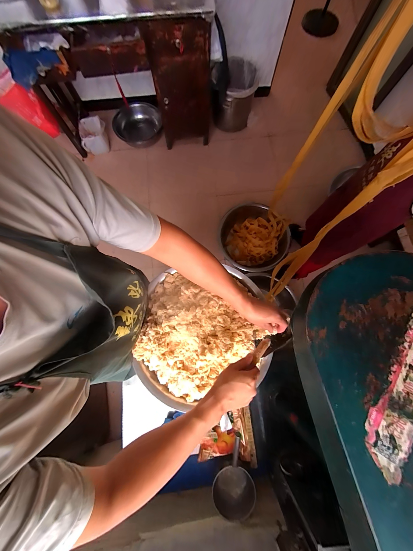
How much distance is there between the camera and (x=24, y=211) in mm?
192

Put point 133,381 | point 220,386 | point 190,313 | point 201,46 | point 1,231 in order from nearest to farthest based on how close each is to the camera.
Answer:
point 1,231, point 220,386, point 190,313, point 133,381, point 201,46

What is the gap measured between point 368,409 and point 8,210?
52.3 cm

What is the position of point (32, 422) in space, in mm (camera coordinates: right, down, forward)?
(-196, 166, 212)

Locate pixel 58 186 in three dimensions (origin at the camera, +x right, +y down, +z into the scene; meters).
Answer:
(-0.167, -0.100, 0.211)

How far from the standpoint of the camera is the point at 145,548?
631 mm

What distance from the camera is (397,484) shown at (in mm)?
260

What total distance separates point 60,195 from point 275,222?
144.8cm

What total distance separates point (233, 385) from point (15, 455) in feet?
1.06

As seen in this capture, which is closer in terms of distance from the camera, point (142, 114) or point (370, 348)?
point (370, 348)

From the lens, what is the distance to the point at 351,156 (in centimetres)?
161.3

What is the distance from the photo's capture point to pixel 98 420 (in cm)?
89.4

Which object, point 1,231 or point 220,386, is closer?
point 1,231

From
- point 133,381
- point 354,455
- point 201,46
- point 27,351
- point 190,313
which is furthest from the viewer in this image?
point 201,46

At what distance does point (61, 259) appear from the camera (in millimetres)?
239

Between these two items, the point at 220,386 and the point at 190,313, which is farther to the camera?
the point at 190,313

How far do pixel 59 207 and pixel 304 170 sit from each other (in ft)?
7.30

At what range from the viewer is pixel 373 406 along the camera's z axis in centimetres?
28.5

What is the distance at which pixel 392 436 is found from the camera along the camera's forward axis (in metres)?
0.27

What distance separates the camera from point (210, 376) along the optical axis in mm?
569

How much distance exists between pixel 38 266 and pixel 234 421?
3.123 feet

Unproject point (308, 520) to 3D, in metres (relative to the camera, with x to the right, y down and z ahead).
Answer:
(0.216, 0.516, 0.396)

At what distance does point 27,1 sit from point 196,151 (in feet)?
3.92
